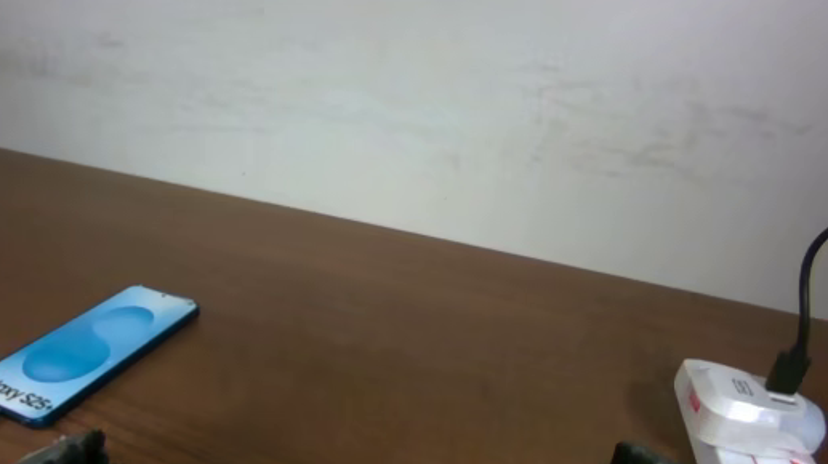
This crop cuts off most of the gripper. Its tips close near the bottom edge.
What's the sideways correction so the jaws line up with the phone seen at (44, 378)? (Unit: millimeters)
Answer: left by 215 millimeters
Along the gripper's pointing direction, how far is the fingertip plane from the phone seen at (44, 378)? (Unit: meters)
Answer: ~0.213 meters
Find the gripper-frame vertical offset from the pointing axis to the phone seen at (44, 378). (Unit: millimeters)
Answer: down by 138 millimeters
